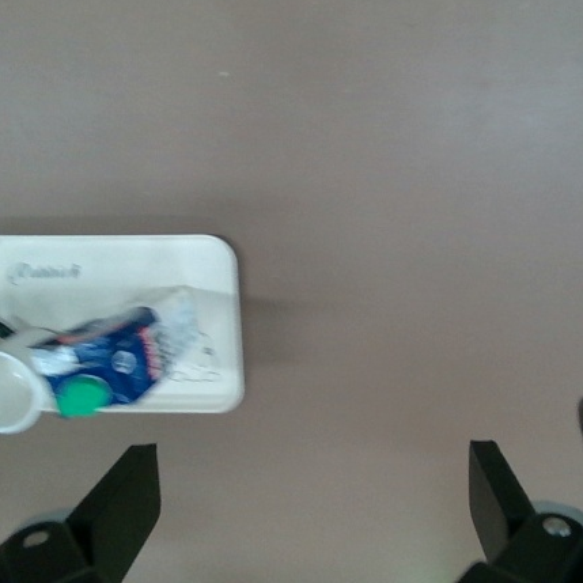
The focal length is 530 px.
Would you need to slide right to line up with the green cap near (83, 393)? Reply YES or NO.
NO
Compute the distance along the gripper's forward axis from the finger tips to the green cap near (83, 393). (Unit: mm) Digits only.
252
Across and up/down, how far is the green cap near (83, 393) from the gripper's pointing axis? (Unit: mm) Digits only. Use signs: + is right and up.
[-201, -78]
